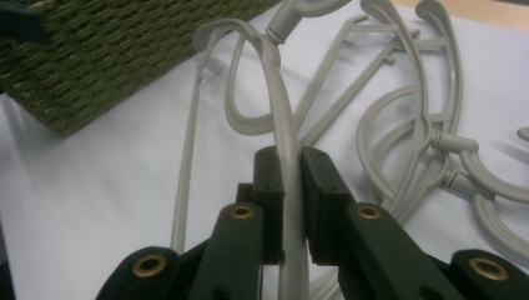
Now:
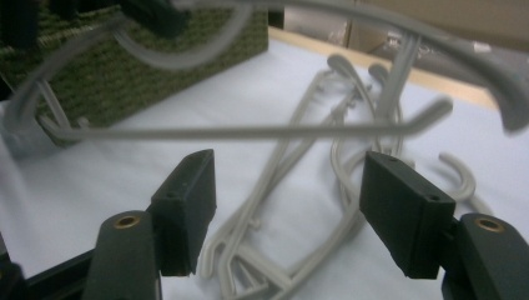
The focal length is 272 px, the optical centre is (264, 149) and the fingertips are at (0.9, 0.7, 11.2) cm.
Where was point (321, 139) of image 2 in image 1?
[346, 112]
